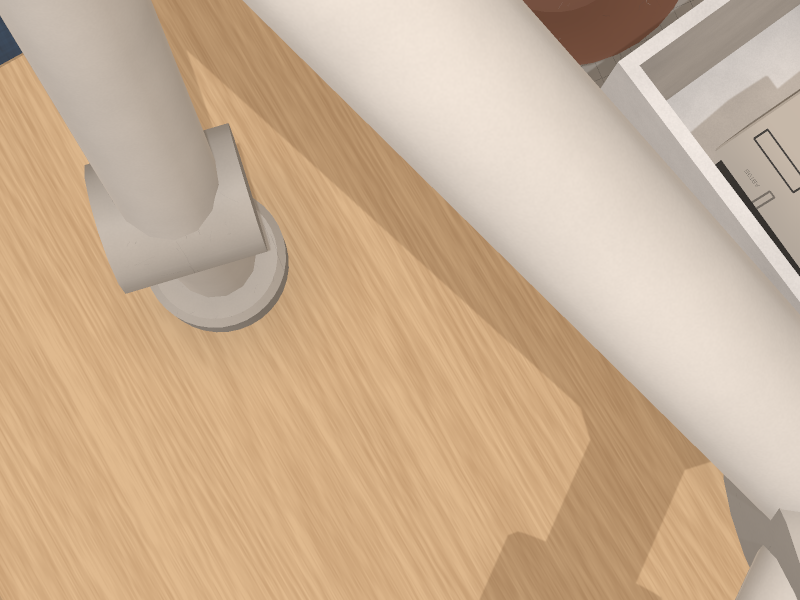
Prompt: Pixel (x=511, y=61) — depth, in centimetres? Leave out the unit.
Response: 27

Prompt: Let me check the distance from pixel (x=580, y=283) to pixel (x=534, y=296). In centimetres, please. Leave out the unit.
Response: 42

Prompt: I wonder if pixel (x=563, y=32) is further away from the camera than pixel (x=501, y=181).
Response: yes

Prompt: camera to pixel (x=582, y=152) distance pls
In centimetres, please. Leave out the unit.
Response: 28

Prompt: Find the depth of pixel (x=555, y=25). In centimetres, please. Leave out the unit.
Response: 72

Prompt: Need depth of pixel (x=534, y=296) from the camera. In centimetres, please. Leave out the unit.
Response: 72

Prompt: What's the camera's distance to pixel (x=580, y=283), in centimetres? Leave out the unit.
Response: 30

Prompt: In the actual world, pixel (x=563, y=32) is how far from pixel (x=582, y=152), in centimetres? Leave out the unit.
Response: 45

